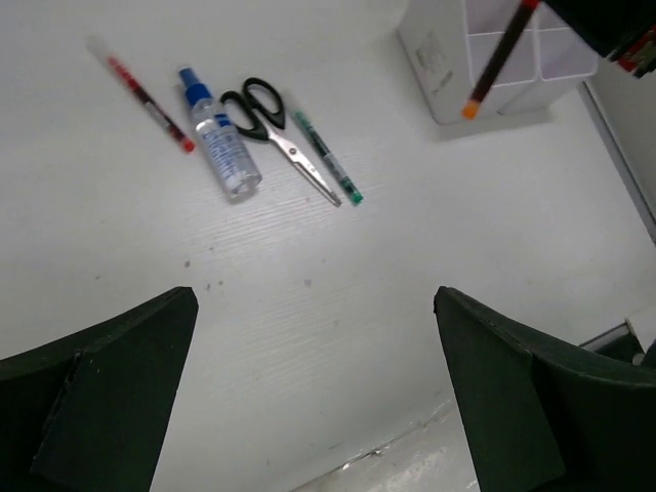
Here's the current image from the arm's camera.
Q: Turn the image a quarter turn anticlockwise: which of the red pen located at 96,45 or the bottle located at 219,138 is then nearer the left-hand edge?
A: The red pen.
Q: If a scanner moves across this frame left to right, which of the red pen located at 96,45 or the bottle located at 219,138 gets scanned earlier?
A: The red pen.
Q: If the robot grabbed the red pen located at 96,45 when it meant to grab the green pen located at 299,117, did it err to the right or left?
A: Left.
